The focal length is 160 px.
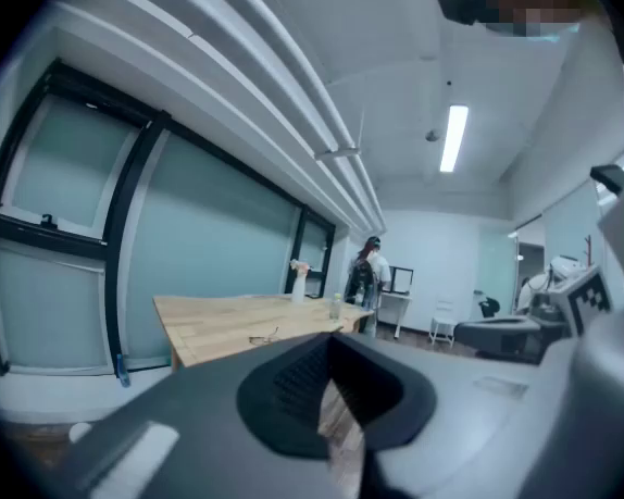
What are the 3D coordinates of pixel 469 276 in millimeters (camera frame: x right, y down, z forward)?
(3030, 517, 2361)

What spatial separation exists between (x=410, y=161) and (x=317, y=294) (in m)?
3.15

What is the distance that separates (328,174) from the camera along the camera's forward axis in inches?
67.49

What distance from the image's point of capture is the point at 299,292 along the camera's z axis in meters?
1.29

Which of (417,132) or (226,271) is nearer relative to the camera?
(226,271)

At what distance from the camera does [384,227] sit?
3.11 meters

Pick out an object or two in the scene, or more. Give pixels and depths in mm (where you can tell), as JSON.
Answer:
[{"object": "glasses", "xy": [265, 336]}, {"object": "light wooden table", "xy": [222, 319], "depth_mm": 682}]

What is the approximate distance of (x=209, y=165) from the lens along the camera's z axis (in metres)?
1.12

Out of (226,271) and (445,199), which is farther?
(445,199)

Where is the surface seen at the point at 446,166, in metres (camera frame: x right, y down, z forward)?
(1.998, -1.281, 1.878)

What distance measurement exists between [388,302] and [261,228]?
287.8 cm

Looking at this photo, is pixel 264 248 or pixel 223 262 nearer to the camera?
pixel 223 262

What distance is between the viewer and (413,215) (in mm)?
3182

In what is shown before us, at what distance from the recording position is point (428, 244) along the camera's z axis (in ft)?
9.55

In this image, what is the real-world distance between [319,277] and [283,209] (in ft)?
4.39

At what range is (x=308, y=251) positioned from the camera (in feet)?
7.86

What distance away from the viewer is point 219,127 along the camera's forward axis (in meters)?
0.87

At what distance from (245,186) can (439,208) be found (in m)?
3.67
